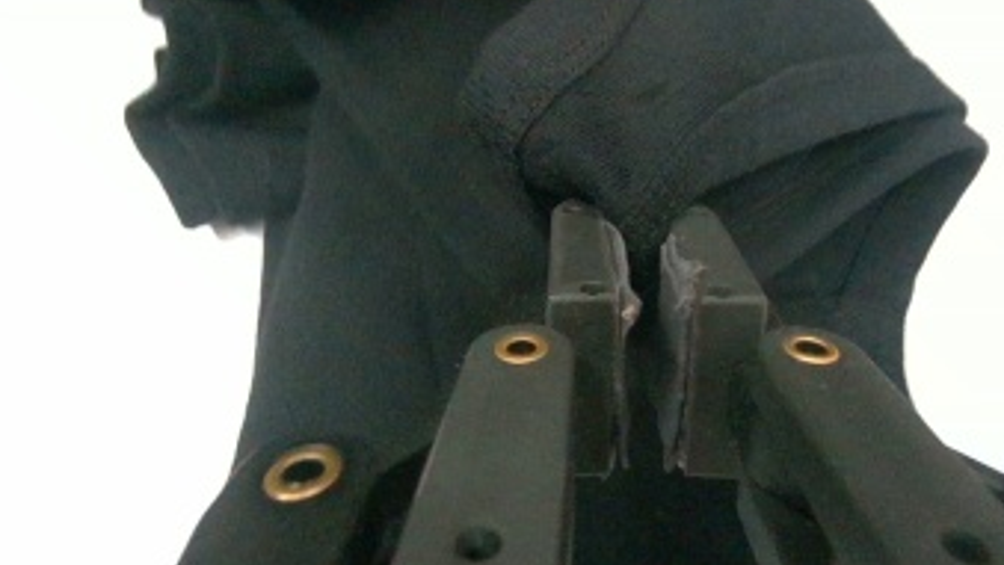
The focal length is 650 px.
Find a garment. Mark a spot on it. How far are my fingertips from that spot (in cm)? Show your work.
Where the fingertips would meet: at (615, 252), depth ≈ 11.2 cm
Garment: at (629, 54), depth ≈ 11.0 cm
Ahead = object depth - fingertip depth = 11.0 - 11.2 = -0.2 cm
Right of the fingertips ≈ 0.2 cm
Down from the fingertips ≈ -3.4 cm
Total distance = √(ahead² + right² + down²) = √((-0.2)² + 0.2² + (-3.4)²) = 3.4 cm
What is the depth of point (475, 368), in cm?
6.8
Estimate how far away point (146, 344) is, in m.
0.14
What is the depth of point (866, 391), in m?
0.06
